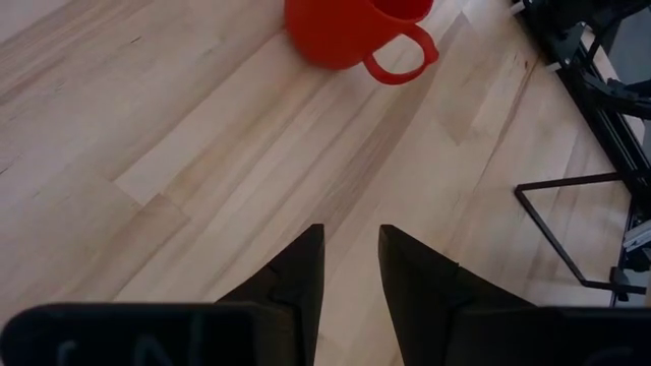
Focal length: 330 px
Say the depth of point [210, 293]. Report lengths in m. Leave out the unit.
0.22

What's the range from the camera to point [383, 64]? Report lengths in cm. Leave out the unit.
33

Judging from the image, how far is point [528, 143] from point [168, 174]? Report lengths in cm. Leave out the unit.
45

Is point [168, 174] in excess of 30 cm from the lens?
no

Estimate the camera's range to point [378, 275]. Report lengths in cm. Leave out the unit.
29

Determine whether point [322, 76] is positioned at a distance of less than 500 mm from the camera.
yes

